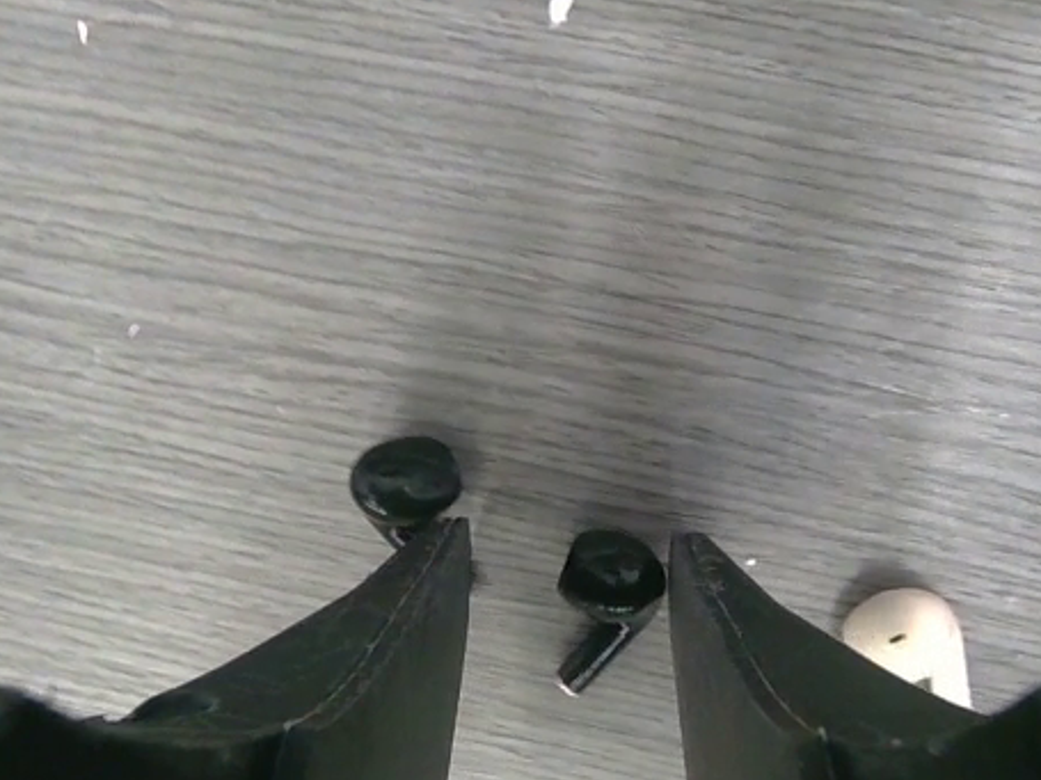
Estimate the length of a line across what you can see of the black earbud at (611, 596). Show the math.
True size: about 2.3 cm
Edges: (610, 663), (613, 532)
Size in the image = sqrt((613 - 610)^2 + (663 - 532)^2) = 131 px
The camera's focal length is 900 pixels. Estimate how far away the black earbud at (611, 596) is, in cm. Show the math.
Depth = focal length * true size / size in the image = 900 * 2.3 / 131 = 15.8 cm
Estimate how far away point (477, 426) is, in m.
0.155
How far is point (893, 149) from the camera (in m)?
0.141
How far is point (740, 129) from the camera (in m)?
0.142
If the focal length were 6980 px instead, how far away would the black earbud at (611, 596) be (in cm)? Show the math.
Depth = focal length * true size / size in the image = 6980 * 2.3 / 131 = 122.5 cm
